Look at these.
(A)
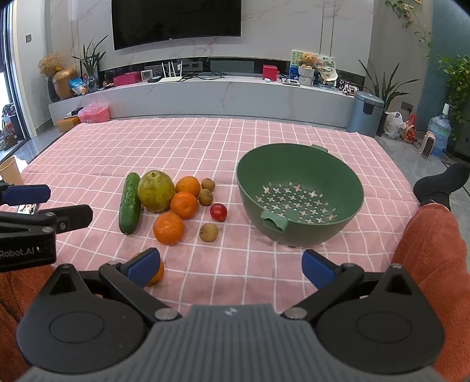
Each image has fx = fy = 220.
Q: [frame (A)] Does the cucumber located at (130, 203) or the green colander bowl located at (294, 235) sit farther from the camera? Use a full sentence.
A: Between the cucumber located at (130, 203) and the green colander bowl located at (294, 235), the greater distance from the camera belongs to the cucumber.
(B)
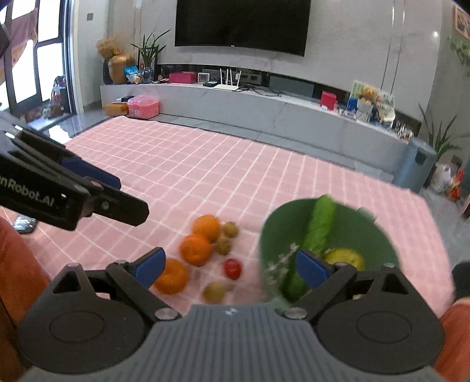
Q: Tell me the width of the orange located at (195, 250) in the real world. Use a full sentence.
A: In reality, the orange located at (195, 250) is 4.4 cm wide.
